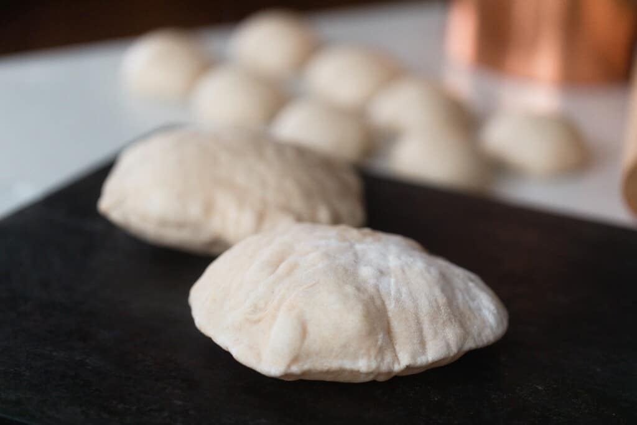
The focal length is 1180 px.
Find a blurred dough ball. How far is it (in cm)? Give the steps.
Location: (534, 142)
Edges: (480, 134), (586, 153)
Span in pixels = √((586 - 480)² + (153 - 134)²) = 108 px
True span ≈ 7.3 cm
Depth = focal length × true span / span in pixels = 1180 × 7.3 / 108 = 79.8 cm
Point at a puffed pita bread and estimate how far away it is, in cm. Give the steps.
Location: (342, 305)
Edges: (191, 295), (505, 315)
Span in pixels = √((505 - 191)² + (315 - 295)²) = 315 px
True span ≈ 13.8 cm
Depth = focal length × true span / span in pixels = 1180 × 13.8 / 315 = 51.7 cm
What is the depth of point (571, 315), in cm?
57.1
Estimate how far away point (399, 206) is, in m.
0.667
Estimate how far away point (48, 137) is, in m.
0.838
